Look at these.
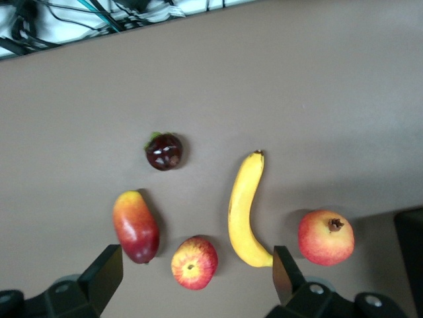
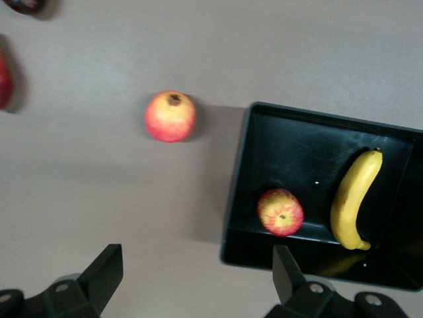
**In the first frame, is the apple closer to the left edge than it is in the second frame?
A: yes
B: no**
A

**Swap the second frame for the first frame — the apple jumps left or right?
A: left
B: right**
A

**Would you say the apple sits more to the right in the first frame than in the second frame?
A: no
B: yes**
A

